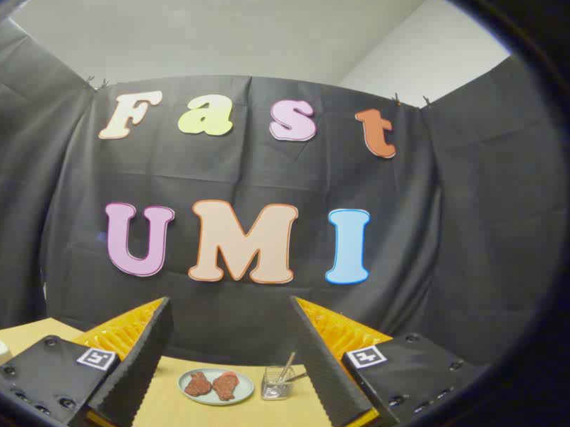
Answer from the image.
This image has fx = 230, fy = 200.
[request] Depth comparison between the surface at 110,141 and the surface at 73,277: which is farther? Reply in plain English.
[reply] The surface at 110,141, by depth.
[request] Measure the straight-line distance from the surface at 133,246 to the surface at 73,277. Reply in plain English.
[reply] About 344 mm.
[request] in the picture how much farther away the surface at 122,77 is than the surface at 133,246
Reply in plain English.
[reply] Around 860 mm deeper.
